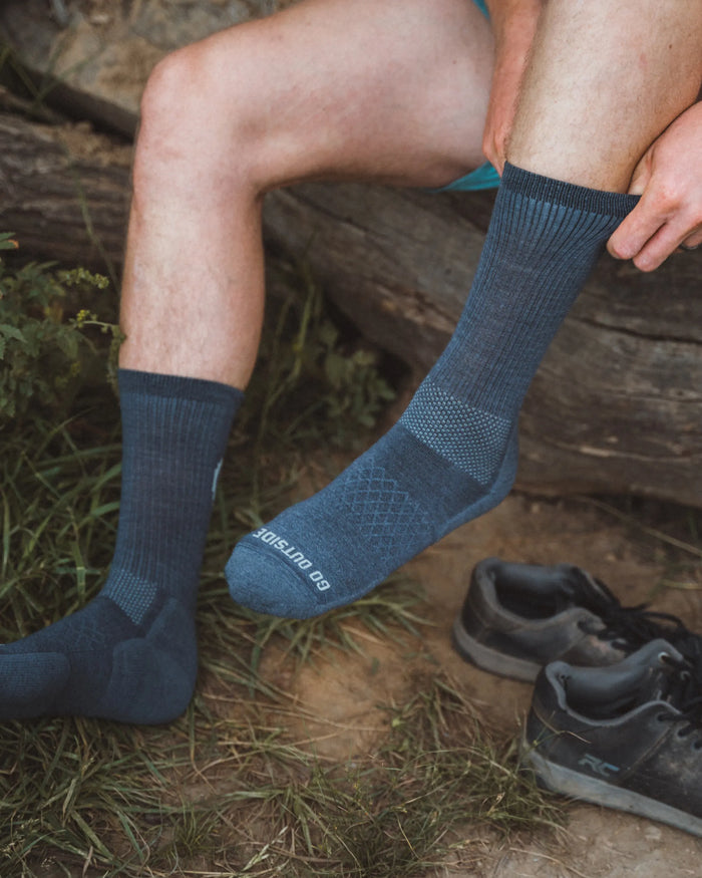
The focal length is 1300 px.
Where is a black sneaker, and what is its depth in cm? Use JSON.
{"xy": [549, 620], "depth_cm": 115.6}
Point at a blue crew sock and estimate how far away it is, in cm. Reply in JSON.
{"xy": [439, 414], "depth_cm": 99.5}
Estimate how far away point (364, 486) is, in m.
0.99
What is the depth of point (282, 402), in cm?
142.7
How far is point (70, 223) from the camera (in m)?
1.37
